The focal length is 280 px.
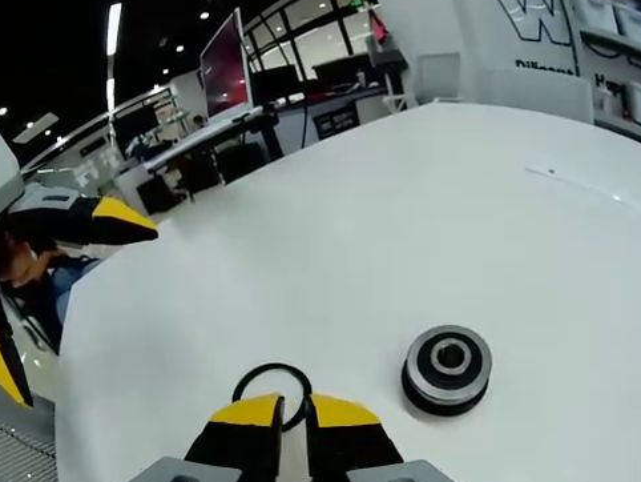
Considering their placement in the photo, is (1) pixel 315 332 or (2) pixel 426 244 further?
(2) pixel 426 244

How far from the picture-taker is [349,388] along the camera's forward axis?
5.10 inches

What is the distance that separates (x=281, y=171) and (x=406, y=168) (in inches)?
8.99

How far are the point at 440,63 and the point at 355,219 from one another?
6.805 feet

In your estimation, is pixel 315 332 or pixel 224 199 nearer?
pixel 315 332

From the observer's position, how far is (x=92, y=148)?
3.579m

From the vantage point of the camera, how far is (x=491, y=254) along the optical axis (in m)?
0.186

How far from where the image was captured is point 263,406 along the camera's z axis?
8.3cm

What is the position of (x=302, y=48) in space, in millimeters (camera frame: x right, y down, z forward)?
(-199, -2941, 3576)

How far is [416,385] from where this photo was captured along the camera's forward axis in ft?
0.343

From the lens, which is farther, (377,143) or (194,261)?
(377,143)

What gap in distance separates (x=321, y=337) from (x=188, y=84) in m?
5.519

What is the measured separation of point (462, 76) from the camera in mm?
1533

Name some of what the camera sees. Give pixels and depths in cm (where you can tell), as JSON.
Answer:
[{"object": "free wheel", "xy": [444, 370], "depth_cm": 10.3}, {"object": "ring", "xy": [273, 389]}]

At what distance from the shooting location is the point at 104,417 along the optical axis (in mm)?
124

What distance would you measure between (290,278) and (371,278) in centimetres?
6.4

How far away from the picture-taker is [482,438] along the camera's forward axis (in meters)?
0.087

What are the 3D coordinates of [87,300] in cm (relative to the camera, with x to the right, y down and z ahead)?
(-31.0, 7.6, 27.6)
